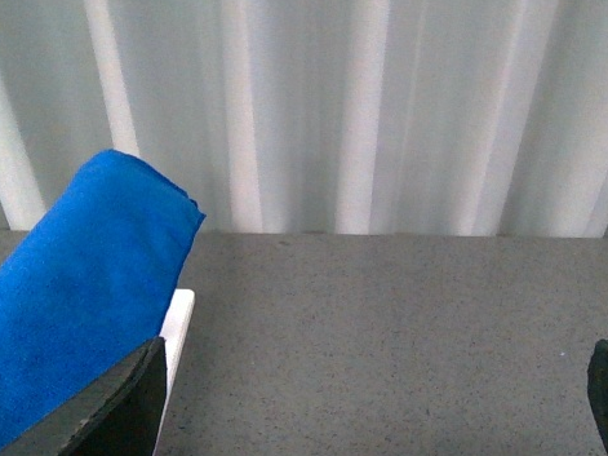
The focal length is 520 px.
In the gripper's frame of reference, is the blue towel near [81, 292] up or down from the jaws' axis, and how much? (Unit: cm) 11.7 cm down
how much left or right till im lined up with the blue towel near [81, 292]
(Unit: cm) 16.4 cm left
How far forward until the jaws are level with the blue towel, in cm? 19.3 cm
